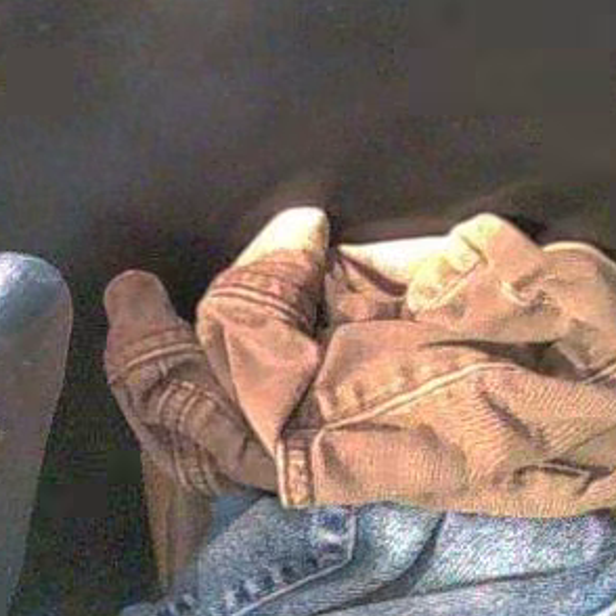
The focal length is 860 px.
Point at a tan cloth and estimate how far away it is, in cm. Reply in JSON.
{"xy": [468, 382], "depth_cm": 23.3}
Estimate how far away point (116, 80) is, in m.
0.23
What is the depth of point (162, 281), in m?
0.29
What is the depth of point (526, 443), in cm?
22.5
